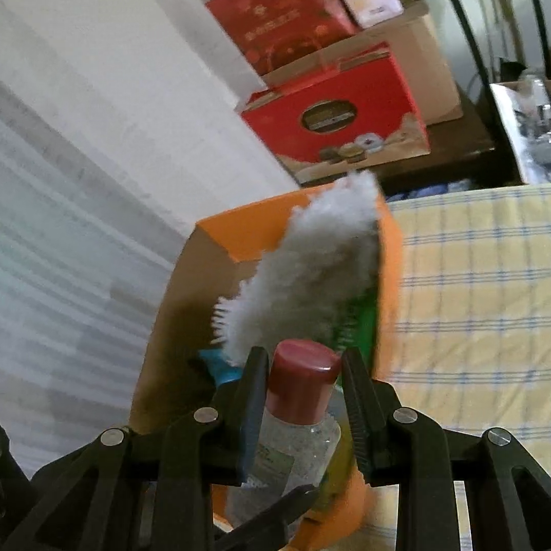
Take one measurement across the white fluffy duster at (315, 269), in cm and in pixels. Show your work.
Physical size ≈ 18.2 cm
Opposite edges: (236, 365), (376, 197)
Size in the image = √((376 − 236)² + (365 − 197)²) = 219 px
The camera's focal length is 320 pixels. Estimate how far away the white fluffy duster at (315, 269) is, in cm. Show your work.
Distance from the camera = focal length × physical size ÷ size in the image = 320 × 18.2 ÷ 219 = 26.6 cm
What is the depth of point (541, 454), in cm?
15.7
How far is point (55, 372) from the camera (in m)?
0.37
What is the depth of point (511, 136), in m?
0.43
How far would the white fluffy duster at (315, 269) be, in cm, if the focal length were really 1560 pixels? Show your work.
Distance from the camera = focal length × physical size ÷ size in the image = 1560 × 18.2 ÷ 219 = 129.6 cm
